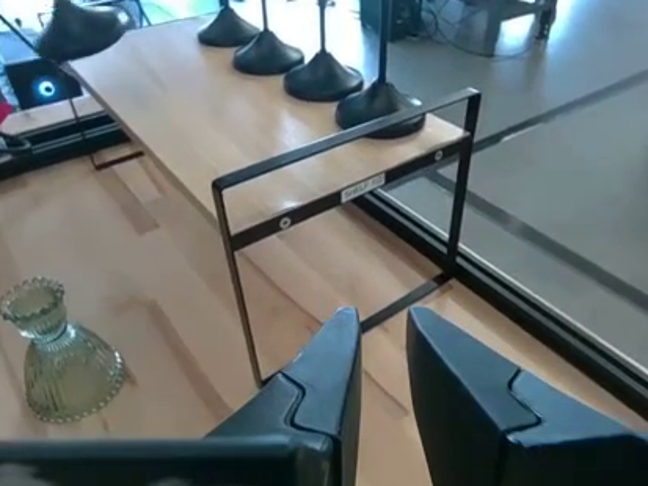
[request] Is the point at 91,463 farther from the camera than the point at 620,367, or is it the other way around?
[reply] the point at 620,367
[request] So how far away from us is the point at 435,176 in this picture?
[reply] 2.10 m
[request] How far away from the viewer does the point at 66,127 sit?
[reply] 0.68 m
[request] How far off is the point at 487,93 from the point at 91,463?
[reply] 2.98 m
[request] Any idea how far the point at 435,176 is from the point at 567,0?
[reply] 2.78 m
